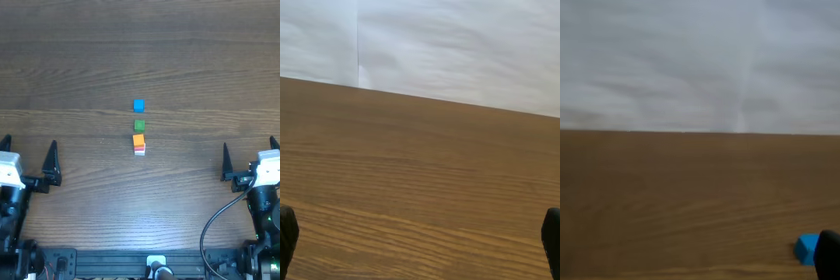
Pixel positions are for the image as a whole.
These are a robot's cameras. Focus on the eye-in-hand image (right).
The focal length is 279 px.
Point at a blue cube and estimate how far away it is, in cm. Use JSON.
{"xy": [807, 248], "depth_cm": 34.9}
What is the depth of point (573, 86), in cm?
59.3
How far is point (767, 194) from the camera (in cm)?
48.6
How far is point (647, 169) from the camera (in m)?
0.519
